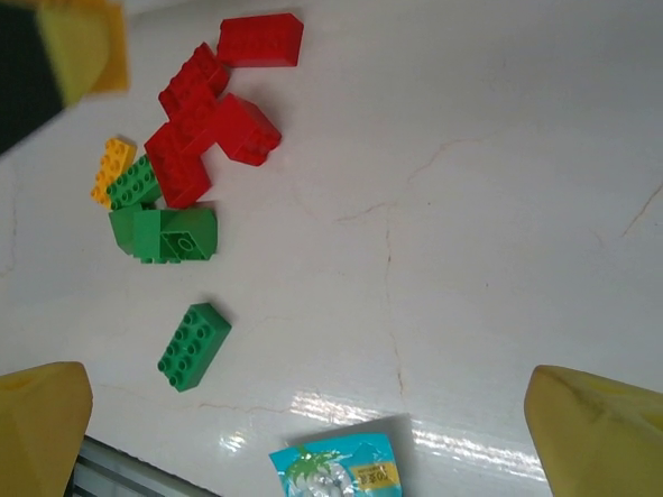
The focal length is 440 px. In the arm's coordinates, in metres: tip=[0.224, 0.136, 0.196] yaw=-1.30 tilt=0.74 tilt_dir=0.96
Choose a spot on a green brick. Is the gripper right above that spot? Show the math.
Green brick: at (198, 339)
Where the gripper would land: (468, 308)
Offset right in the image ≈ -0.188 m
Offset up in the image ≈ -0.032 m
Image right, in the arm's axes = (cos(yaw), sin(yaw)) = (cos(-1.30), sin(-1.30)) = (0.267, -0.964)
Image up, in the arm's axes = (-sin(yaw), cos(yaw)) = (0.964, 0.267)
Move = offset right * image right + offset up * image up = -0.188 * (0.267, -0.964) + (-0.032) * (0.964, 0.267) = (-0.081, 0.173) m
Goal = tip + move = (0.224, 0.136) + (-0.081, 0.173) = (0.143, 0.309) m
Distance to move = sqrt((-0.081)^2 + 0.173^2) = 0.191 m
Lined up (within 0.02 m)? 0.191 >= 0.02, so no
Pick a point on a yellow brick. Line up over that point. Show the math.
Yellow brick: at (118, 157)
Where the gripper would land: (468, 308)
Offset right in the image ≈ -0.304 m
Offset up in the image ≈ 0.122 m
Image right, in the arm's axes = (cos(yaw), sin(yaw)) = (cos(-1.30), sin(-1.30)) = (0.267, -0.964)
Image up, in the arm's axes = (-sin(yaw), cos(yaw)) = (0.964, 0.267)
Move = offset right * image right + offset up * image up = -0.304 * (0.267, -0.964) + 0.122 * (0.964, 0.267) = (0.036, 0.326) m
Goal = tip + move = (0.224, 0.136) + (0.036, 0.326) = (0.260, 0.462) m
Distance to move = sqrt(0.036^2 + 0.326^2) = 0.328 m
Lined up already (within 0.02 m)? 0.328 >= 0.02, so no
